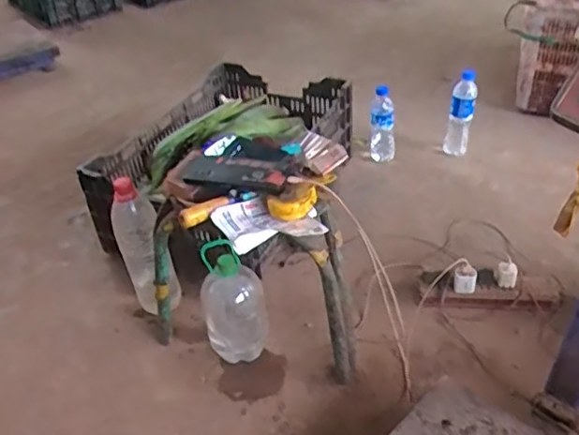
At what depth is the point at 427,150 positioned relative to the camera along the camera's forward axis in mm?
1746

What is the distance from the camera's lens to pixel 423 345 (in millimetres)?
1134

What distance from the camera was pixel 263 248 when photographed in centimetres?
131.6

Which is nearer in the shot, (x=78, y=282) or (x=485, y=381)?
(x=485, y=381)

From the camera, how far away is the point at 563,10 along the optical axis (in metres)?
1.79

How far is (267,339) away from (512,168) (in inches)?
33.74

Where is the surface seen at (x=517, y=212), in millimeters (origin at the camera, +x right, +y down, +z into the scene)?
(562, -13, 1469)

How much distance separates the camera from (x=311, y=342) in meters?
1.15

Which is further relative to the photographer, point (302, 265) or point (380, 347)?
point (302, 265)

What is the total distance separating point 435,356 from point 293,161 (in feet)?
1.51

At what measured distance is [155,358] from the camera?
1.13 metres

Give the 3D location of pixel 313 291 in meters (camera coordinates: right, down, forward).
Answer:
(0.055, 0.169, 1.370)

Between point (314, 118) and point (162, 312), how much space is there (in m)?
0.77

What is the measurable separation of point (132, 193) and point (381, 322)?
538 mm

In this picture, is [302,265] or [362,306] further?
[302,265]

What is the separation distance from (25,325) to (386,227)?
792mm

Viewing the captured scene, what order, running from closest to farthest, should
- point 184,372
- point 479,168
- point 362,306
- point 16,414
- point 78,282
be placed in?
point 16,414 → point 184,372 → point 362,306 → point 78,282 → point 479,168

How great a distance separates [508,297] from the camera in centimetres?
118.0

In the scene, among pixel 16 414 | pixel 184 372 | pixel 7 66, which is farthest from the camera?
pixel 7 66

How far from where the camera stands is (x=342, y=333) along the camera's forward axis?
102.1 cm

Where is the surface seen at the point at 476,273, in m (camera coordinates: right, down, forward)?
(0.365, 0.109, 1.165)

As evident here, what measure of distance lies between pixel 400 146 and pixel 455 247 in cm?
50.8

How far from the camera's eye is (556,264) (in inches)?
50.78
